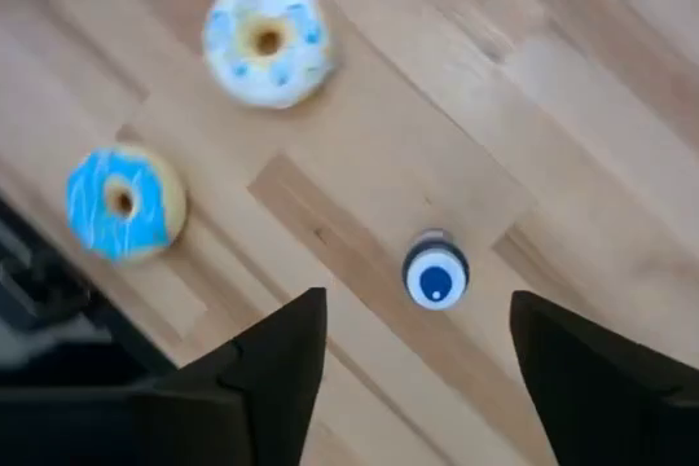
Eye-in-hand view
the blue-capped bottle located at (434, 280) offset left or right of the jaws: Right 1.3cm
forward distance from the jaw tips along the gripper's pointing direction to the blue-capped bottle located at (434, 280): 7.9cm
